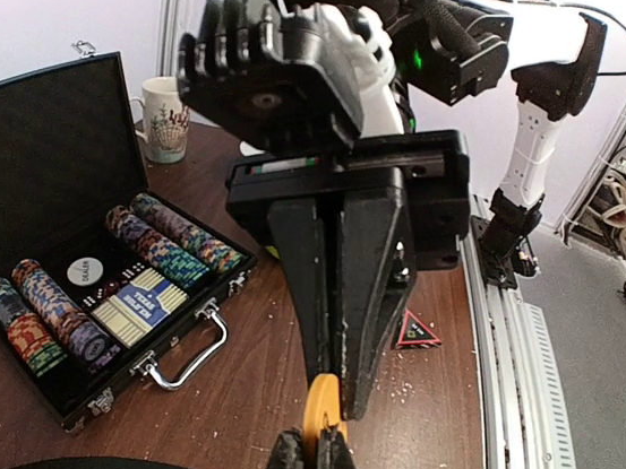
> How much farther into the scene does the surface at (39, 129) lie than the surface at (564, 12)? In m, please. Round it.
0.09m
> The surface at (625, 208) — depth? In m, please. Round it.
0.81m
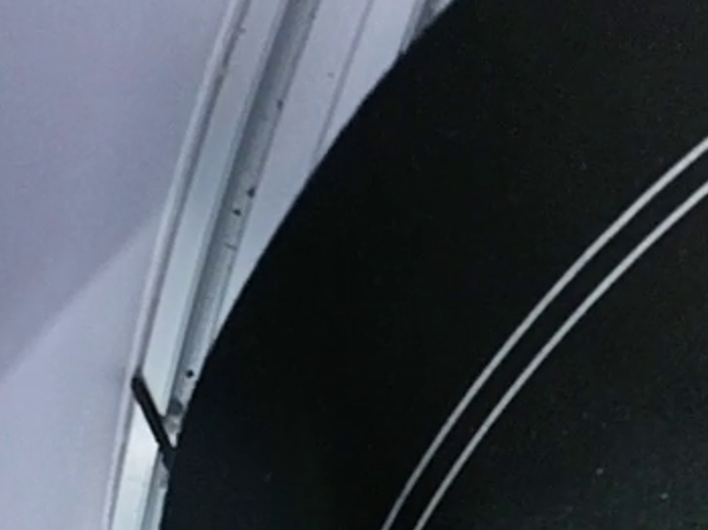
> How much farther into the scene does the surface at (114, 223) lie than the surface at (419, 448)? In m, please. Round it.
0.05m
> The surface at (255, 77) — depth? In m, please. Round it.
0.17m
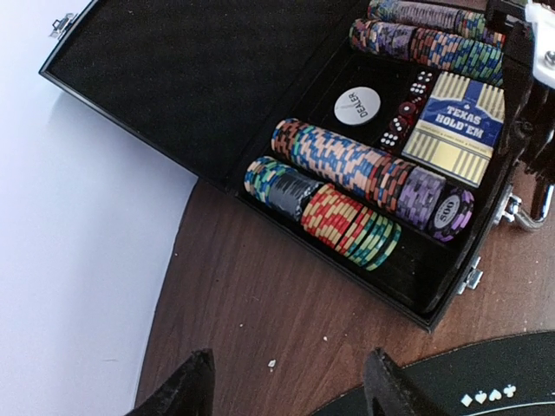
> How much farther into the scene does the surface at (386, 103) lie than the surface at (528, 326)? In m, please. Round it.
0.10m
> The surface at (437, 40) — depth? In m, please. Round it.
0.20m
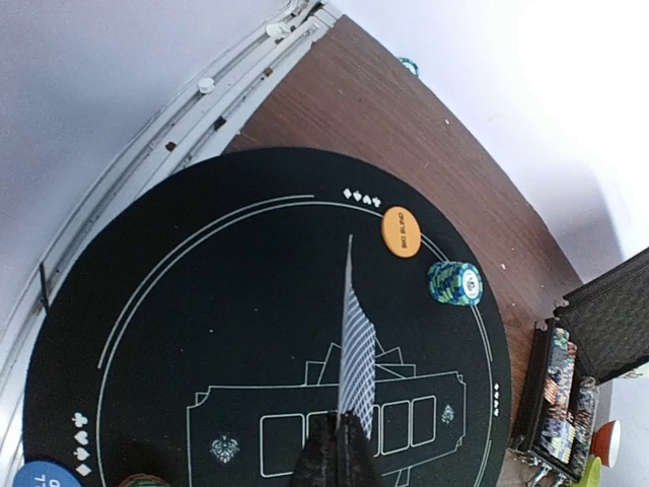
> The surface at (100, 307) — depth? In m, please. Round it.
0.17m
